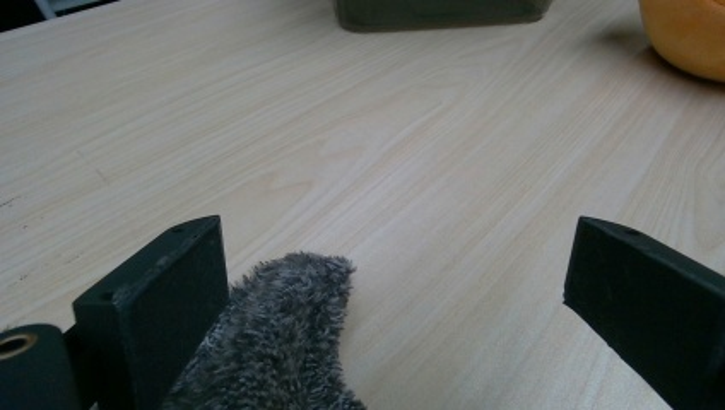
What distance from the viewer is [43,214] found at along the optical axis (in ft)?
0.64

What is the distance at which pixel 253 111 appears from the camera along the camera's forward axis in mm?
252

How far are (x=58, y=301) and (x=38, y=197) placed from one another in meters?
0.08

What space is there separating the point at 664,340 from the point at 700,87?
29.5cm

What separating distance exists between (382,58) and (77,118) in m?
0.22

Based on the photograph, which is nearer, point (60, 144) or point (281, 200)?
point (281, 200)

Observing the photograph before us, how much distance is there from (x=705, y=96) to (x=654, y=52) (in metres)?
0.07

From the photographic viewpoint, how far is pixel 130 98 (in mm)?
267

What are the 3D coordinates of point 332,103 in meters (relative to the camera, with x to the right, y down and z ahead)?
(-0.021, -0.071, 0.257)

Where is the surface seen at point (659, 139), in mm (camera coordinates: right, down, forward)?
(181, -41, 225)

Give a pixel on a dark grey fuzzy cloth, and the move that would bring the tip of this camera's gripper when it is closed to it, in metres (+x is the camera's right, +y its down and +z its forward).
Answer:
(282, 340), offset (-0.032, 0.031, -0.007)

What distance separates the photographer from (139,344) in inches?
2.42

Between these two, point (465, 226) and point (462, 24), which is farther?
point (462, 24)

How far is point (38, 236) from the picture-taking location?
0.18 metres

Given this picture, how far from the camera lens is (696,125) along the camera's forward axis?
23.3 centimetres

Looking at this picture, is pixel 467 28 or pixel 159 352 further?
pixel 467 28

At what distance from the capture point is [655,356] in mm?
63

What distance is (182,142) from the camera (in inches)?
9.09
